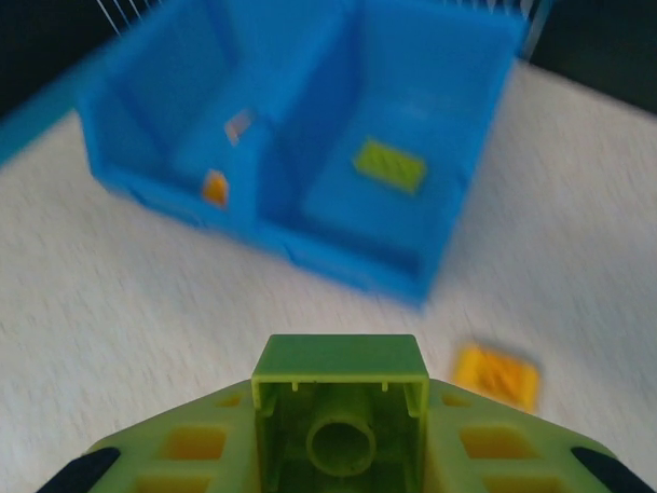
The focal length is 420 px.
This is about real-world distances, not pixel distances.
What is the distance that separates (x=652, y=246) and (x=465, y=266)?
16.1 centimetres

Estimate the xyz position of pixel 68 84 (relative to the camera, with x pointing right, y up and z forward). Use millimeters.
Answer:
(-318, 198, 517)

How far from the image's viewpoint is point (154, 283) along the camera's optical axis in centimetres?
37.7

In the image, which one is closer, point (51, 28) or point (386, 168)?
point (386, 168)

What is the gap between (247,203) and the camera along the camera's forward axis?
0.31 m

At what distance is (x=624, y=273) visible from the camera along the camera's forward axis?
1.131 feet

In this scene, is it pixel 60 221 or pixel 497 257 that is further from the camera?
pixel 60 221

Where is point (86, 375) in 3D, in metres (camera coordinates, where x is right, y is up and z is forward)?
(-0.197, -0.106, 0.345)

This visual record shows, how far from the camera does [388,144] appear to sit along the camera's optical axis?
418 mm

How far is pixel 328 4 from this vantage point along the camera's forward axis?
354 millimetres

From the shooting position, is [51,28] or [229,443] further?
[51,28]

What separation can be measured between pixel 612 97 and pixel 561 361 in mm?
291

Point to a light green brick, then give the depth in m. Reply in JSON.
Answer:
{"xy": [340, 387], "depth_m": 0.084}

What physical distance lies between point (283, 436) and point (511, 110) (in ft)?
1.44

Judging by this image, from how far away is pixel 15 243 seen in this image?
408 millimetres

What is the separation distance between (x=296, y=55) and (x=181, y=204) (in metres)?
0.15

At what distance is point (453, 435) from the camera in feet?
0.22

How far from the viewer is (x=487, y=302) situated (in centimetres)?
34.4
